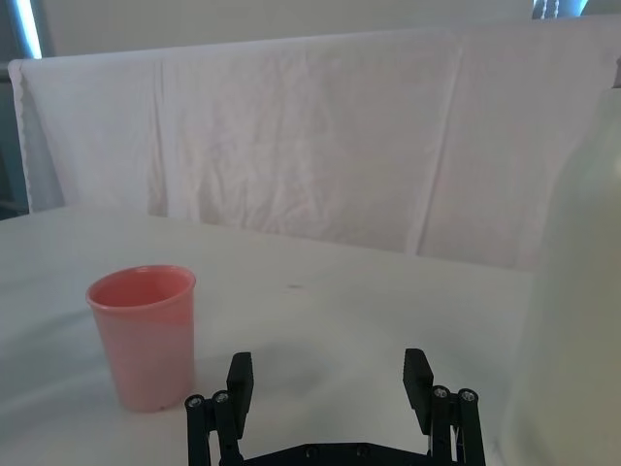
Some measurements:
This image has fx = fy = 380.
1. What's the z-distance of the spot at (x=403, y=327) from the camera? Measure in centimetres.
36.3
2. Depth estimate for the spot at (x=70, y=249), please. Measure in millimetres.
572
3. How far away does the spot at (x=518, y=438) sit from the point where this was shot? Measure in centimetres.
20.7
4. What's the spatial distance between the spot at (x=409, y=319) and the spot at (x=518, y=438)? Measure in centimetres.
17.4
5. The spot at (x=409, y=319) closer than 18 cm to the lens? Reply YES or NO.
NO.
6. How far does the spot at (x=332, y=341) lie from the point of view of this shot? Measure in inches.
13.4
